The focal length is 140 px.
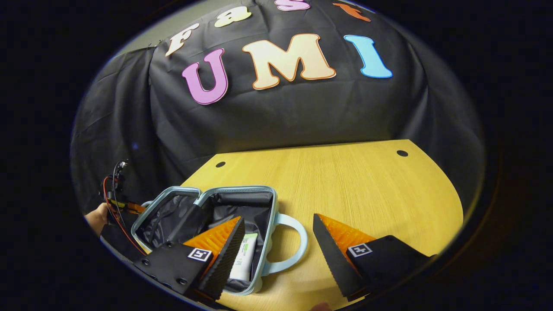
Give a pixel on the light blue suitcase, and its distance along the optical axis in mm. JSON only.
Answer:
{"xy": [203, 216], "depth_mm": 328}

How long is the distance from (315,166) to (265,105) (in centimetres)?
37.4

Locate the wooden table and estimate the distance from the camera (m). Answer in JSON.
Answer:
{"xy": [367, 185], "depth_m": 0.360}

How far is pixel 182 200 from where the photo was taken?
396 mm

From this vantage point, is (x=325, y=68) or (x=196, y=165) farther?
(x=196, y=165)

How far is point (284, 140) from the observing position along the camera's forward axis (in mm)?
665

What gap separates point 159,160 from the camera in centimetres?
70.8

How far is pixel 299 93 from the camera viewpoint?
53.3 cm

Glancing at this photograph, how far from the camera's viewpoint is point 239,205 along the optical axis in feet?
1.255

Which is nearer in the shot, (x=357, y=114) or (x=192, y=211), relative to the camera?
(x=192, y=211)

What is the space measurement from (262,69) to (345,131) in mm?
502

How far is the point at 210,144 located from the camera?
735 millimetres

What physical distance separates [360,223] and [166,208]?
24.76 inches

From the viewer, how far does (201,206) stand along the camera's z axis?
34.2 cm

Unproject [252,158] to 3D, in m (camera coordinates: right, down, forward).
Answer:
(-0.121, -0.004, 0.684)

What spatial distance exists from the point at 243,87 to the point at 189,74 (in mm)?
371

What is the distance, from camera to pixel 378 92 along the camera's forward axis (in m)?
0.441

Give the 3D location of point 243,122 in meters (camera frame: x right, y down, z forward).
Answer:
(-0.164, -0.200, 0.640)

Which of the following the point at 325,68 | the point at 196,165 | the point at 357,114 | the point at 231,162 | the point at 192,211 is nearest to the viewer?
the point at 192,211
